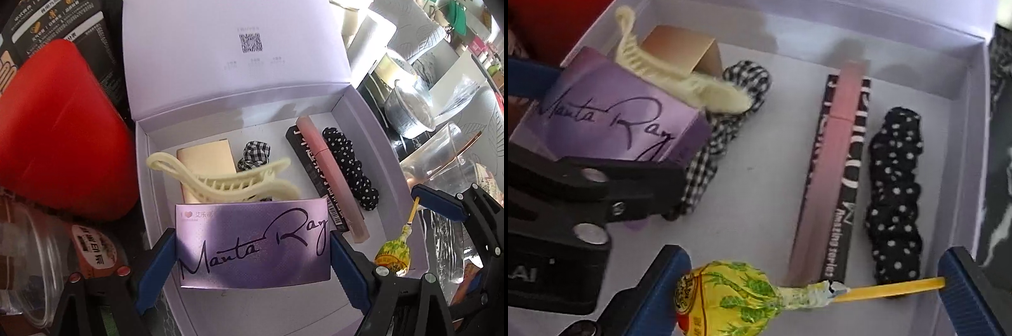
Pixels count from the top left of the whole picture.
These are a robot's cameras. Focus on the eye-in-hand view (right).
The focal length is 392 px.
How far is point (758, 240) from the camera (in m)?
0.191
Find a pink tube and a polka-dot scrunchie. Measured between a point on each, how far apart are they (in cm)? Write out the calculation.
Pink tube: at (830, 168), depth ≈ 18.1 cm
Polka-dot scrunchie: at (897, 193), depth ≈ 18.1 cm
Offset in the image plane ≈ 3.4 cm
Depth offset = 18.1 − 18.1 = 0.0 cm
Total distance = √(offset in the image plane² + depth offset²) = √(3.4² + 0.0²) = 3.4 cm
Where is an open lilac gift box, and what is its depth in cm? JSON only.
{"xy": [976, 155], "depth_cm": 16.4}
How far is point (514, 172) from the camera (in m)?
0.070
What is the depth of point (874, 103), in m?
0.237
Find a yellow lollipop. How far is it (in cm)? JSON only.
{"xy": [729, 302], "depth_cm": 9.1}
